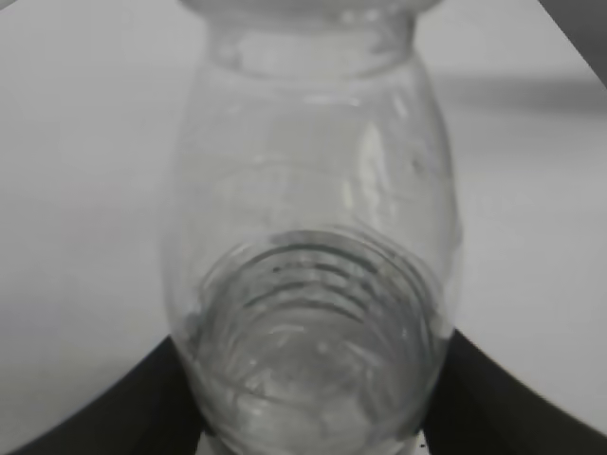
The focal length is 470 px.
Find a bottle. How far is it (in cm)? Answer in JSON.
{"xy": [313, 229], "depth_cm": 24.4}
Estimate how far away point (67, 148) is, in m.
0.303
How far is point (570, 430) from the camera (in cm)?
7.0
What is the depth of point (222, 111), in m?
0.336
